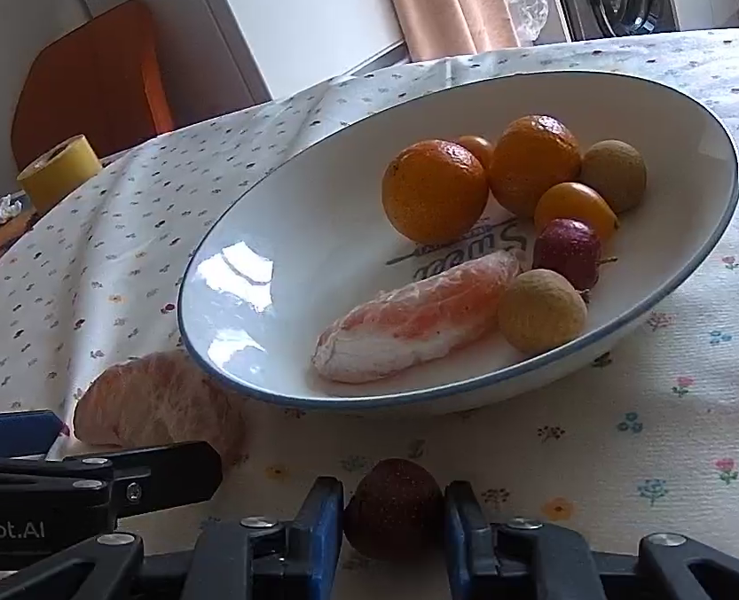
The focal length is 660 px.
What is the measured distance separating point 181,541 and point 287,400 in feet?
0.227

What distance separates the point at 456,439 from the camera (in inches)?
7.44

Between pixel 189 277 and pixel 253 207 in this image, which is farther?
pixel 253 207

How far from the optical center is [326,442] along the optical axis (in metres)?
0.206

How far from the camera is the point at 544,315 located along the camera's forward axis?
0.592 feet

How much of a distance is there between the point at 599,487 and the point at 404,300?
8.0 cm

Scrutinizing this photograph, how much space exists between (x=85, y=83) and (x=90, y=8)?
0.255 metres

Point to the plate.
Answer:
(648, 260)

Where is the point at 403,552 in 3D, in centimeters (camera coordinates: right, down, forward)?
(0.7, 5.1, 12.8)

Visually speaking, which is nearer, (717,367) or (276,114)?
(717,367)

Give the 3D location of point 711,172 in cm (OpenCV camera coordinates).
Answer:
(10.9, -4.2, 19.0)

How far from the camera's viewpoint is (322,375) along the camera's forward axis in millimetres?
217

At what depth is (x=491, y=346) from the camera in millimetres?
203

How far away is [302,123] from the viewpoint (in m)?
0.479

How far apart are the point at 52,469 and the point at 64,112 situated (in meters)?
1.246

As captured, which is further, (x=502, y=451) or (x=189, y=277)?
(x=189, y=277)

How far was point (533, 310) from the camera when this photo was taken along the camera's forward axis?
18.2 centimetres

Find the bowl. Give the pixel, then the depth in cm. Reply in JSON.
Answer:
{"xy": [290, 371], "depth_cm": 22.2}

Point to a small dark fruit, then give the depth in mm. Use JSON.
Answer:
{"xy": [394, 506], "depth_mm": 127}

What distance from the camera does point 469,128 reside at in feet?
0.989
